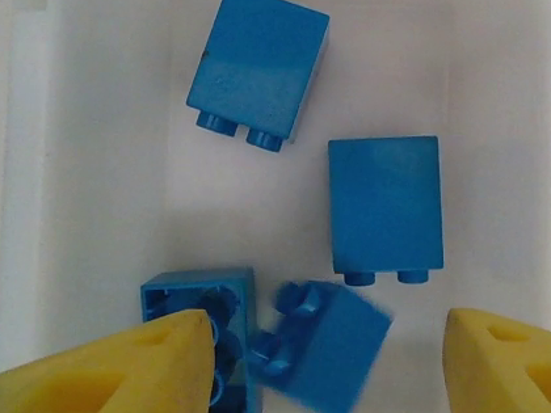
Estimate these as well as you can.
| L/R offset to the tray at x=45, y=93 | Left 6cm |
